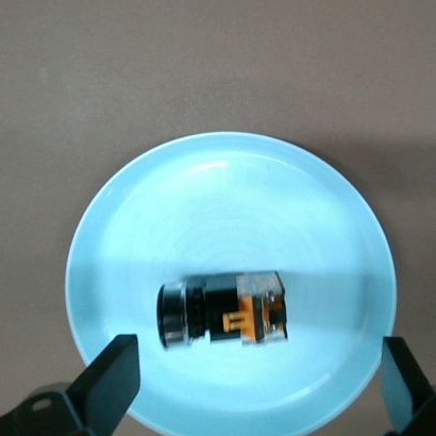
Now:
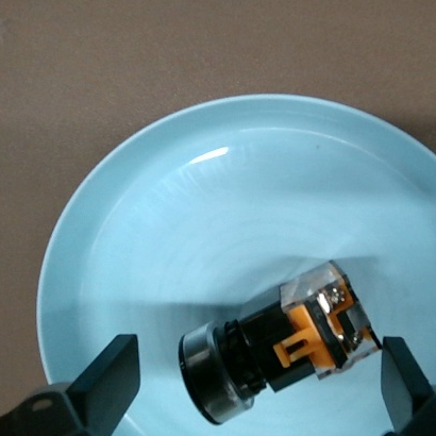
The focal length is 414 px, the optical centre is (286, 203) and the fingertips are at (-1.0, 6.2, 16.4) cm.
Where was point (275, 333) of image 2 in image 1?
[226, 306]
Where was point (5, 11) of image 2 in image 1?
[50, 62]
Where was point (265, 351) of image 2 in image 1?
[215, 314]
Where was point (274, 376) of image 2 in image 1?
[215, 332]
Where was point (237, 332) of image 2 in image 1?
[200, 293]
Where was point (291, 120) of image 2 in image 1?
[251, 148]
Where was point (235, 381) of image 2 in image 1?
[189, 326]
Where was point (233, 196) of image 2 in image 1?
[208, 198]
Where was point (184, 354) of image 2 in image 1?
[162, 297]
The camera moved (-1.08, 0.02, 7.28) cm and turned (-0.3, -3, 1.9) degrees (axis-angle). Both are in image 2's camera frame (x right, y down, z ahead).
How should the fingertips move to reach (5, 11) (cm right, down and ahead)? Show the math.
Match in image 1: (50, 62)
Lens distortion: small
With the camera's turn undone = (50, 62) rotated by (0.3, 3, -1.9) degrees = (73, 71)
Shift in x = 73 - 5 = 68 px
Pixels from centre = 73 - 286 = -213 px
Depth = (focal length · move right - pixels from centre · move ahead) / shift = (414 · (-1.08) - (-213) · 7.28) / 68 = (-447.12 - (-1550.64)) / 68 = 1103.52 / 68 = 16.2 cm
Right of the camera = (x - centre x) · depth / focal length = (5 - 286) · 16.2 / 414 = -11.0 cm
Down from the camera = (y - centre y) · depth / focal length = (11 - 203) · 16.2 / 414 = -7.5 cm
Offset = (right, down, depth) - fingertips = (-11.0, -7.5, 16.2) - (-1.0, 6.2, 16.4) = (-10.0, -13.7, -0.2) cm
Between the fingers? no
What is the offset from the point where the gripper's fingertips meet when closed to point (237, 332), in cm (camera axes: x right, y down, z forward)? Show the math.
Match in image 1: (200, 293)
Lens distortion: small
With the camera's turn undone = (200, 293) rotated by (0.3, 3, -1.9) degrees = (225, 292)
Shift in y = 292 - 332 = -40 px
Pixels from centre = 292 - 203 = 89 px
Depth = (focal length · move down - pixels from centre · move ahead) / shift = (414 · 0.02 - 89 · 7.28) / (-40) = (8.28 - 647.92) / (-40) = -639.64 / (-40) = 16.0 cm
Right of the camera = (x - centre x) · depth / focal length = (237 - 286) · 16.0 / 414 = -1.9 cm
Down from the camera = (y - centre y) · depth / focal length = (332 - 203) · 16.0 / 414 = 5.0 cm
Offset = (right, down, depth) - fingertips = (-1.9, 5.0, 16.0) - (-1.0, 6.2, 16.4) = (-0.9, -1.2, -0.4) cm
Between the fingers? maybe
